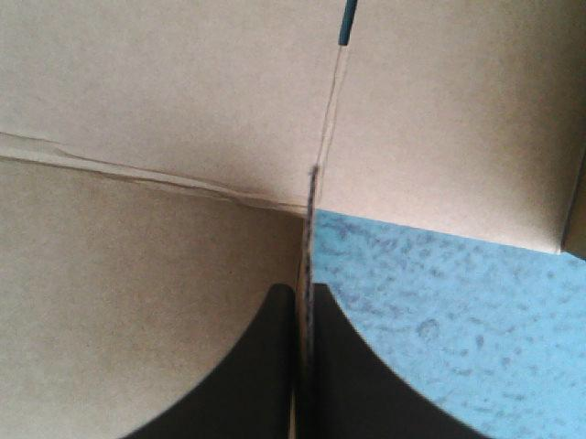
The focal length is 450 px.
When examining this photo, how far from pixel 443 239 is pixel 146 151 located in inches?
4.41

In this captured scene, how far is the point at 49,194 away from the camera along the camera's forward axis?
0.147m

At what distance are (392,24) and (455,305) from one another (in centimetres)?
10.7

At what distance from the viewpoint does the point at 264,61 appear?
15.2cm

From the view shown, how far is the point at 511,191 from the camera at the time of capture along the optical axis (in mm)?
171

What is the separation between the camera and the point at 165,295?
0.159 m

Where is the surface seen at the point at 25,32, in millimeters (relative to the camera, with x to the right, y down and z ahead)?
(-80, -50, 138)

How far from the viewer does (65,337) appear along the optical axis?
0.155 m

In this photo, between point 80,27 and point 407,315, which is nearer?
point 80,27

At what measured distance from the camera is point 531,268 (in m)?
0.179

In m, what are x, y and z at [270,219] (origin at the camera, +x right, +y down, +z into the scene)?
(-0.008, 0.008, 0.161)

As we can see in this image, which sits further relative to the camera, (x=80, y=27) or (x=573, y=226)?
(x=573, y=226)

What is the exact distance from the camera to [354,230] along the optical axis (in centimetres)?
16.5

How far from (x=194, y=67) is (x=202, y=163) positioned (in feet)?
0.104

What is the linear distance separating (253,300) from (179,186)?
0.160ft

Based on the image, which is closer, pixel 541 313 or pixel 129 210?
pixel 129 210

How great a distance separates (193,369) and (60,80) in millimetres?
108

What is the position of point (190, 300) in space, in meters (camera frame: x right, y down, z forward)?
(-0.036, 0.036, 0.161)

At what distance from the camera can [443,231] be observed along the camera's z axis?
6.65 inches

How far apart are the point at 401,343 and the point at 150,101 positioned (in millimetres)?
128

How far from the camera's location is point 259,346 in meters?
0.087
